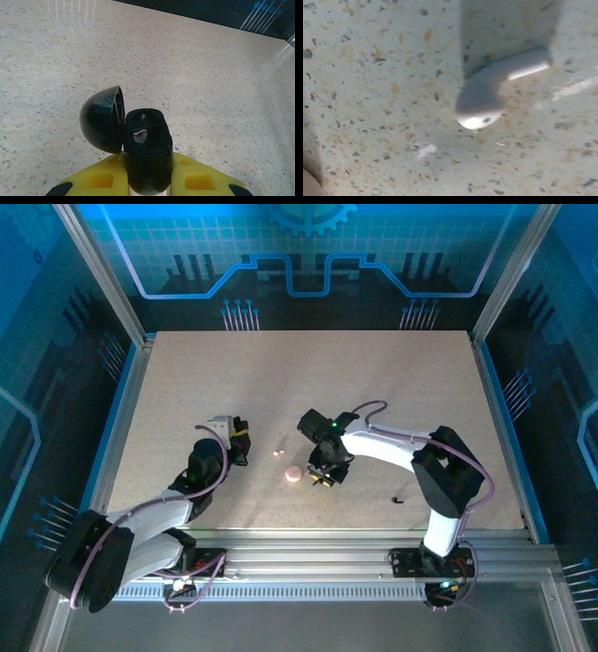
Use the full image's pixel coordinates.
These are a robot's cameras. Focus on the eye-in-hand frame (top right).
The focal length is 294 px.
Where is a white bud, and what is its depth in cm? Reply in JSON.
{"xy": [481, 97], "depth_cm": 8.6}
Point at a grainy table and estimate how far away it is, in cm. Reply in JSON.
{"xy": [351, 48], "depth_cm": 9.3}
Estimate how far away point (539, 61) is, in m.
0.083
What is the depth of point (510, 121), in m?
0.100
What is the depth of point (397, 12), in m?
0.085
